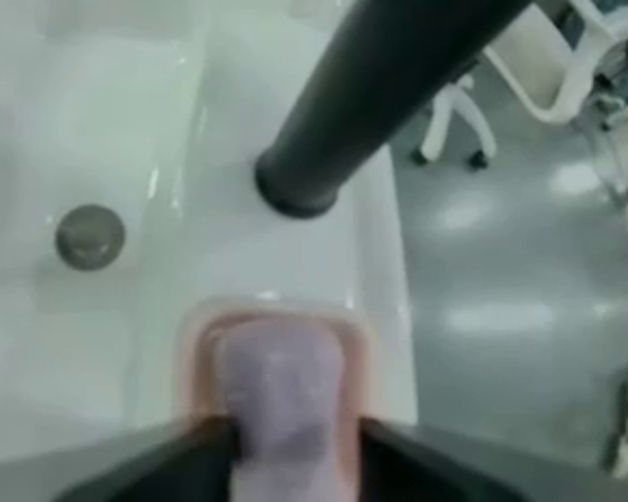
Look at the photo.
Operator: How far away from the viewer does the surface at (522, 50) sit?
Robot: 585 mm.
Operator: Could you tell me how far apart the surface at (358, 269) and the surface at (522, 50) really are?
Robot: 744 mm.
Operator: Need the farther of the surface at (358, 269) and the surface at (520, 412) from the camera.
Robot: The surface at (520, 412).
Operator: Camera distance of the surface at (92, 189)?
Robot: 238 mm.
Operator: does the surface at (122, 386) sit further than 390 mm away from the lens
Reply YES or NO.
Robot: NO.
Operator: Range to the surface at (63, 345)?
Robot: 194 mm.
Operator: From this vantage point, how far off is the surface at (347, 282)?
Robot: 175 mm.
